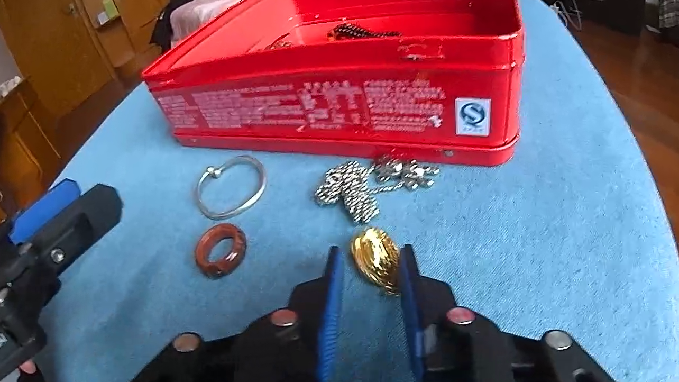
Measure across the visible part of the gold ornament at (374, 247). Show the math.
True span: about 2.3 cm
Edges: (373, 284), (375, 227)
Span in pixels = sqrt((375 - 373)^2 + (284 - 227)^2) = 57 px
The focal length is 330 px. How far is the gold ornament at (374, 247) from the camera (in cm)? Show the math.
Distance from the camera = focal length * true span / span in pixels = 330 * 2.3 / 57 = 13.3 cm
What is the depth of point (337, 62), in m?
0.14
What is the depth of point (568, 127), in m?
0.16
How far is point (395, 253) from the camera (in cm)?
12.8
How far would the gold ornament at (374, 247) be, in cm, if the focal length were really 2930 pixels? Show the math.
Distance from the camera = focal length * true span / span in pixels = 2930 * 2.3 / 57 = 118.2 cm
